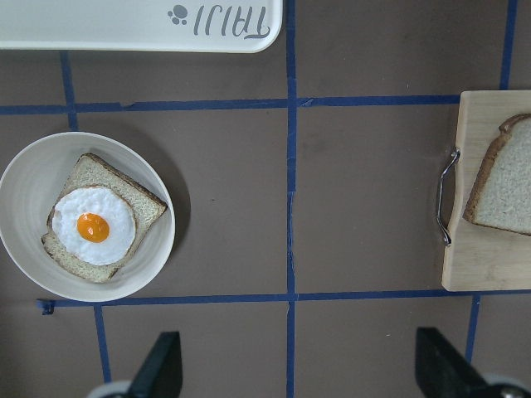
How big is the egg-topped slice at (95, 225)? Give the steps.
Actual size ≈ 9.1 cm
Edge pixels: (61, 198), (127, 250)
Size in the image = sqrt((127 - 61)^2 + (250 - 198)^2) = 84 px
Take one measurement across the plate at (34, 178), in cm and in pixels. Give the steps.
Actual size ≈ 19.8 cm
Edge pixels: (87, 133), (87, 301)
Size in the image = 301 - 133 = 168 px
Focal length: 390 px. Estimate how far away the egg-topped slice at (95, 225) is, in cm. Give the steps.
Distance from the camera = focal length * actual size / size in the image = 390 * 9.1 / 84 = 42.2 cm
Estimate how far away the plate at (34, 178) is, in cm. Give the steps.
Distance from the camera = focal length * actual size / size in the image = 390 * 19.8 / 168 = 46.0 cm
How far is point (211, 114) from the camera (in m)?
0.431
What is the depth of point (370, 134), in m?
0.439
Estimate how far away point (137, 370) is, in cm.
50.8
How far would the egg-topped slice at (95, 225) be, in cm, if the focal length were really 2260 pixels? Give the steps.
Distance from the camera = focal length * actual size / size in the image = 2260 * 9.1 / 84 = 244.8 cm
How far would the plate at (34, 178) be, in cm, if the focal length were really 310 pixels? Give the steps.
Distance from the camera = focal length * actual size / size in the image = 310 * 19.8 / 168 = 36.5 cm
